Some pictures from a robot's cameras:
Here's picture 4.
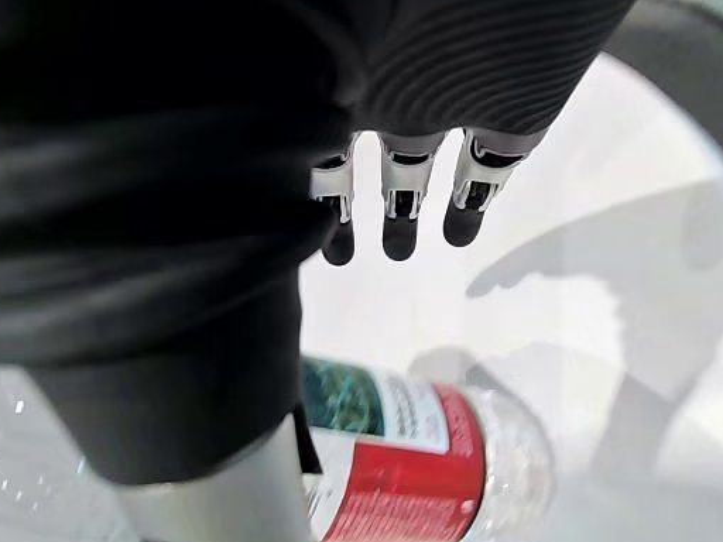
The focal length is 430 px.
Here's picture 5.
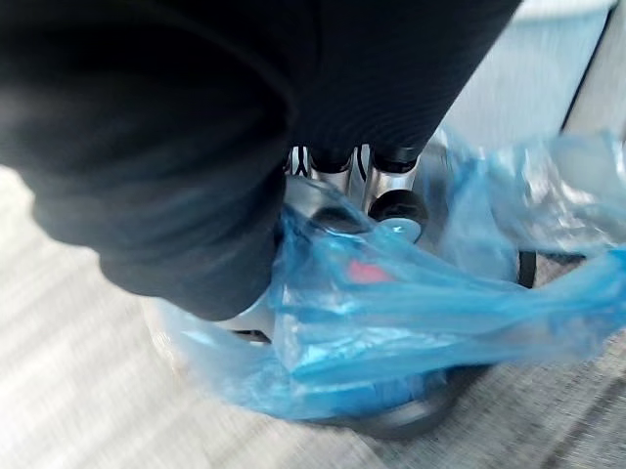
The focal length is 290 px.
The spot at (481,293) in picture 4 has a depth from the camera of 227 mm.
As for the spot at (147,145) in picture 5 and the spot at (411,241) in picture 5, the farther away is the spot at (411,241) in picture 5.
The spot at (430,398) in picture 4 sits 131 mm from the camera.
